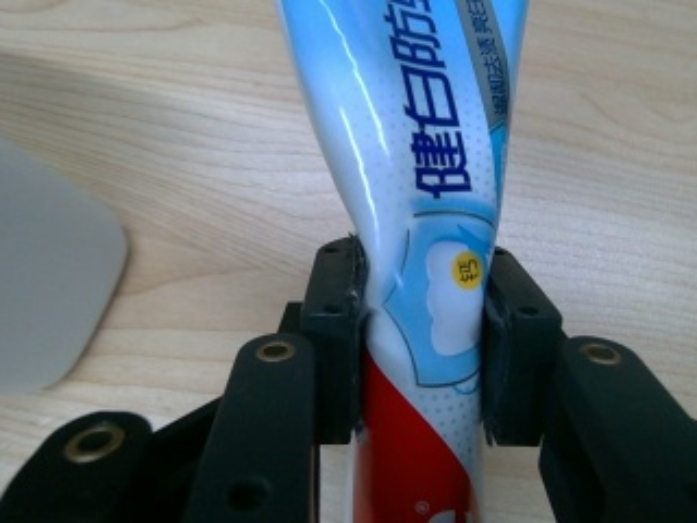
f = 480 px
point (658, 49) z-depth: 7 inches
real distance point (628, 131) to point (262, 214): 5 inches
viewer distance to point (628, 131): 7 inches
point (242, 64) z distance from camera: 8 inches
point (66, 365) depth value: 6 inches
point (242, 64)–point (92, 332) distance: 5 inches
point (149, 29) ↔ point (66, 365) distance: 6 inches
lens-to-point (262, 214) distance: 7 inches
